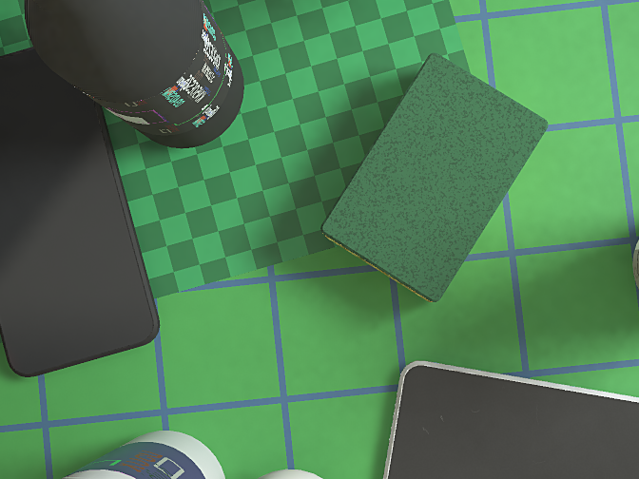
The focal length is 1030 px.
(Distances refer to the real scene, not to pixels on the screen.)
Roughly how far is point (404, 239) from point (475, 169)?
45 mm

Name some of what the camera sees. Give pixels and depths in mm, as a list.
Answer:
- sponge [434, 178]: 458 mm
- phone [47, 214]: 496 mm

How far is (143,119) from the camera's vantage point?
1.382ft

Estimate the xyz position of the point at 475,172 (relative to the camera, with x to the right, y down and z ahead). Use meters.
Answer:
(0.070, -0.030, 0.457)

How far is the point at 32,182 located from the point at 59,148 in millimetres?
20

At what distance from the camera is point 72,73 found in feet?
1.175

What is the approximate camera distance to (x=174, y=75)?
1.244 feet

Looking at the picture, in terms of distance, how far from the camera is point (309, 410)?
0.491 metres

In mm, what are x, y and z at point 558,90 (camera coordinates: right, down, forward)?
(116, -72, 493)

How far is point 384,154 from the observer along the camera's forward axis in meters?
0.460

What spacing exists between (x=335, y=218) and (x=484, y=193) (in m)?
0.068

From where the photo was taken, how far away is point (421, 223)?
457mm

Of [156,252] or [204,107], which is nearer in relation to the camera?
[204,107]

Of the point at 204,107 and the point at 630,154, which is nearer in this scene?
the point at 204,107

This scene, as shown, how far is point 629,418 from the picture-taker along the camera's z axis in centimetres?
47.3

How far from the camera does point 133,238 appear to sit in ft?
1.619

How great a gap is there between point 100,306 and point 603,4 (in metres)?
0.283
